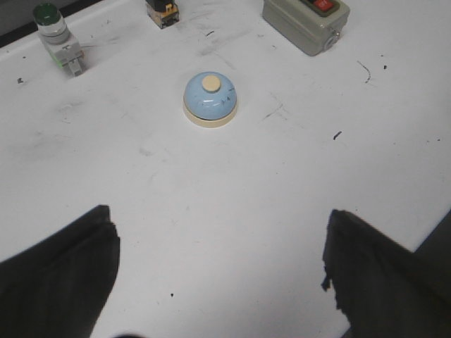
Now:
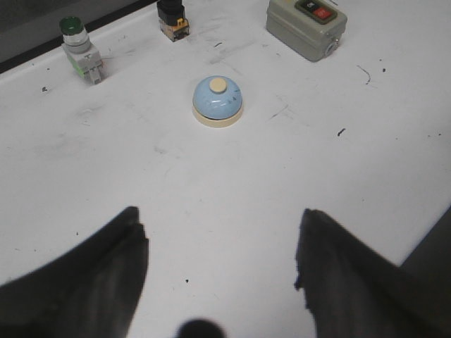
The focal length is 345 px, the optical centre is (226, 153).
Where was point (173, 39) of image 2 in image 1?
[161, 26]
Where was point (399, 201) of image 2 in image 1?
[394, 211]
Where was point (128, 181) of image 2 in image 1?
[111, 186]
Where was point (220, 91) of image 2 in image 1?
[214, 90]
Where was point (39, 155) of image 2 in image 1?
[14, 156]
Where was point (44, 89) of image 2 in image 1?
[19, 80]
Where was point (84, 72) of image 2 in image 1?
[63, 64]
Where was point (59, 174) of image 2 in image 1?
[37, 177]
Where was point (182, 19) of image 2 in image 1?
[172, 4]
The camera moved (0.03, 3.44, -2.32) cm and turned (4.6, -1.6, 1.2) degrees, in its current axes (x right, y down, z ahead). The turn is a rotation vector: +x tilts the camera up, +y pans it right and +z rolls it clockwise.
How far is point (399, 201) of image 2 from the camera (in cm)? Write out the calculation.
Match in image 1: (394, 211)
Lens distortion: small
Corrected for the turn = (394, 211) rotated by (-4.6, 1.6, -1.2) degrees = (411, 237)
Parallax in y = 237 - 201 = 36 px
Pixels from centre = 237 - 153 = 84 px
Depth = (focal length · move down - pixels from centre · move ahead) / parallax = (345 · 3.44 - 84 · (-2.32)) / 36 = (1186.8 - (-194.88)) / 36 = 1381.68 / 36 = 38.4 cm
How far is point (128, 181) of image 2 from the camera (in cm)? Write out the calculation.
Match in image 1: (111, 186)
Lens distortion: small
Corrected for the turn = (111, 186) rotated by (-4.6, 1.6, -1.2) degrees = (121, 216)
Parallax in y = 216 - 181 = 35 px
Pixels from centre = 216 - 153 = 63 px
Depth = (focal length · move down - pixels from centre · move ahead) / parallax = (345 · 3.44 - 63 · (-2.32)) / 35 = (1186.8 - (-146.16)) / 35 = 1332.96 / 35 = 38.1 cm
